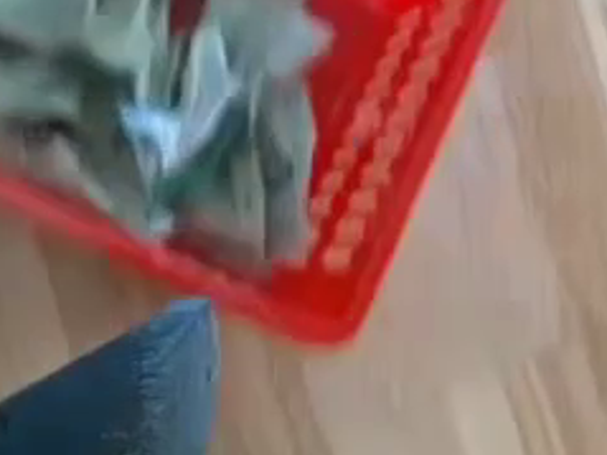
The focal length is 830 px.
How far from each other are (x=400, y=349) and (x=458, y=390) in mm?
21

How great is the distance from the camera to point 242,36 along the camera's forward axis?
0.202 meters

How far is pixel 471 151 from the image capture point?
0.241 meters

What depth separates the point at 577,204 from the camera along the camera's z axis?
0.246m

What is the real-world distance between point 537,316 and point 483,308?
0.017 metres

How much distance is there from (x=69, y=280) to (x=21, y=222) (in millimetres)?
19

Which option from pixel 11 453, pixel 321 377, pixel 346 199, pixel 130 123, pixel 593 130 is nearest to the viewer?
pixel 11 453

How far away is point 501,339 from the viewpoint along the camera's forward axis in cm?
23.5

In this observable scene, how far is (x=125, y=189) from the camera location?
0.596 ft

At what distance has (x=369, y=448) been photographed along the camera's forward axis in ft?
0.733

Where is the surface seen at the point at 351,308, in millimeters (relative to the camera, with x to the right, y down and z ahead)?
(11, 17, 174)

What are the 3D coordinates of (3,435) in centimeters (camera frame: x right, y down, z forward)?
(-2.5, 1.7, 7.3)

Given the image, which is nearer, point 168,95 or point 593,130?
point 168,95

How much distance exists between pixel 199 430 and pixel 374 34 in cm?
15.6

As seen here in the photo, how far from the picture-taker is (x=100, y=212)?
0.589 feet

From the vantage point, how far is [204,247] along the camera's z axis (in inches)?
7.89

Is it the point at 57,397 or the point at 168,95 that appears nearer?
the point at 57,397

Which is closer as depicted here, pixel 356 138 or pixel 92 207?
pixel 92 207

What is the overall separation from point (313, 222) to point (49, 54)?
0.071 metres

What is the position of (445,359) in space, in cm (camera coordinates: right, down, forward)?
(4.0, 3.7, 23.0)

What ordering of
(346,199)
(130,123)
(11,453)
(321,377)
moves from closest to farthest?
(11,453) < (130,123) < (346,199) < (321,377)

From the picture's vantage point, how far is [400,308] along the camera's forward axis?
0.754 ft
